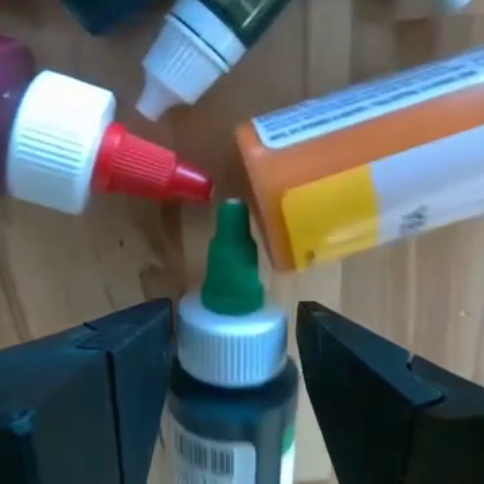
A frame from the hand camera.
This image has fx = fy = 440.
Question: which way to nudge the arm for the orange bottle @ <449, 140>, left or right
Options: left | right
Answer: right

